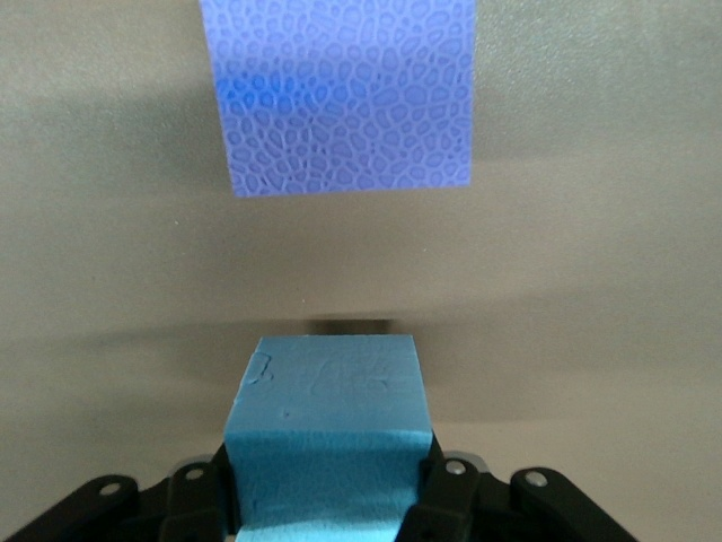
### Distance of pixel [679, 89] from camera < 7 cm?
no

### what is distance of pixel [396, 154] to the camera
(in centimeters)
about 10.5 cm

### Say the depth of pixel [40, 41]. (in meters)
about 0.154 m

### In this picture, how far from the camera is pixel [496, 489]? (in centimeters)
about 11.2 cm

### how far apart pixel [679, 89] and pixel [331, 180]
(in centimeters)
about 13.6 cm

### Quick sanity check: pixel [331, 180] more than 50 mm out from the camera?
yes

